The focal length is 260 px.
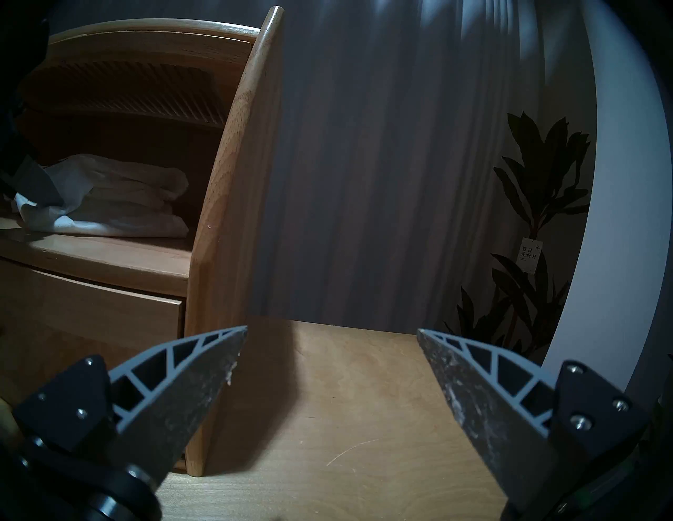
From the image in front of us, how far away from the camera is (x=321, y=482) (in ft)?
0.649

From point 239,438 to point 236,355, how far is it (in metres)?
0.186

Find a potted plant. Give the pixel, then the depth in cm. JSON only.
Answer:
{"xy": [538, 189], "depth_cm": 84.7}

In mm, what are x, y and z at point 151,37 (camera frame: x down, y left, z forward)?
(-173, 141, 151)

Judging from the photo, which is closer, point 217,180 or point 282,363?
point 217,180

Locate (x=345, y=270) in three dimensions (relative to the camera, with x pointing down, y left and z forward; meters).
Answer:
(0.051, -0.053, 1.079)

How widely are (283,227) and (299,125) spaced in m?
0.402

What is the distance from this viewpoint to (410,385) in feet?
1.243

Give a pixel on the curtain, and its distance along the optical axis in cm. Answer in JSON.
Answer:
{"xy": [364, 164], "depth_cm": 101.7}

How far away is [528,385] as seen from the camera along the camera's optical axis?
0.059 metres

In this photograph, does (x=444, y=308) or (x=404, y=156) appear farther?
(x=444, y=308)

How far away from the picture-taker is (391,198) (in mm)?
1053

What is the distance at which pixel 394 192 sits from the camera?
3.449ft

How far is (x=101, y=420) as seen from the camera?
39mm

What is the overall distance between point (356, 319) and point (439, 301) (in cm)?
40.1

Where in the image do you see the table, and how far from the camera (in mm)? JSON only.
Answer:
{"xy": [364, 400], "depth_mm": 325}

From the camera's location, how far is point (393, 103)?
99.3 centimetres

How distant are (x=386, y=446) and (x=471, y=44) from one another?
153.6 cm

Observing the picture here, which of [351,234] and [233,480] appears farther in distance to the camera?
[351,234]

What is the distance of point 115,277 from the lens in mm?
138
